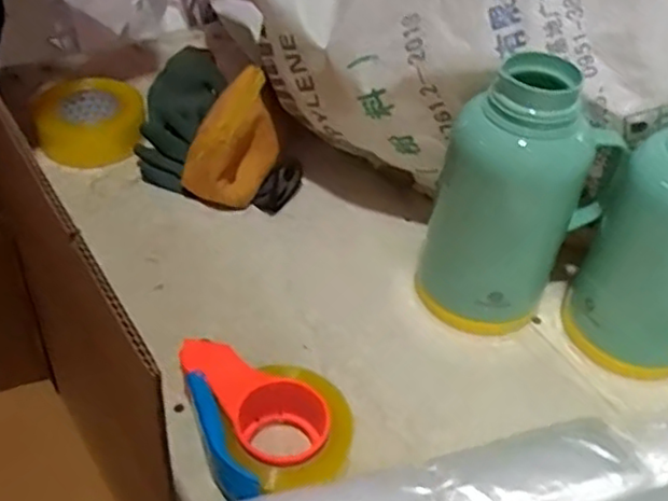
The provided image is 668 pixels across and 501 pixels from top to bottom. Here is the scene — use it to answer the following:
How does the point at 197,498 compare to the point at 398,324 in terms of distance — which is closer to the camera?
the point at 197,498

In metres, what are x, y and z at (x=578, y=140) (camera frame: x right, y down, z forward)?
(0.213, -0.096, 0.636)

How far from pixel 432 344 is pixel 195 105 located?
18.28 inches

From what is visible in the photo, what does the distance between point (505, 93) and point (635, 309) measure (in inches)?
9.72

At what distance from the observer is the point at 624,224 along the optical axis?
66.4cm

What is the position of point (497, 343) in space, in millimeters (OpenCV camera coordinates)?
(166, 95, 740)

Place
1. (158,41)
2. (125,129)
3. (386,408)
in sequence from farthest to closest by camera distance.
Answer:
(158,41), (125,129), (386,408)

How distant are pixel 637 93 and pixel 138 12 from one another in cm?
80.1

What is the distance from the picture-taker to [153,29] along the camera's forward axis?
1222mm

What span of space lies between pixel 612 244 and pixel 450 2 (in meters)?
0.277

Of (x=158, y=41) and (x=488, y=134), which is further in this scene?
(x=158, y=41)

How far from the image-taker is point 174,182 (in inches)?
35.13

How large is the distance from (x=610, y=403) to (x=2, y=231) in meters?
0.639

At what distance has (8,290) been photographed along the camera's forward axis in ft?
2.753

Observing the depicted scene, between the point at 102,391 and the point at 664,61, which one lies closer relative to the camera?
the point at 664,61

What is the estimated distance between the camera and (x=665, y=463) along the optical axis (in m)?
0.609

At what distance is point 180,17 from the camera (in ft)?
4.151

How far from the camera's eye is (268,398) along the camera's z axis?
0.631 meters

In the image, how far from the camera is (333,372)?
701 mm

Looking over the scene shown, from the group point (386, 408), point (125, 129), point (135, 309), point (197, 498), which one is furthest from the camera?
point (125, 129)

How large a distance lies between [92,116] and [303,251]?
14.96 inches

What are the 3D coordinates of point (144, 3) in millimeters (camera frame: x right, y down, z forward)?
(-305, -398, 1162)

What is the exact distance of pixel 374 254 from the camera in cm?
81.0
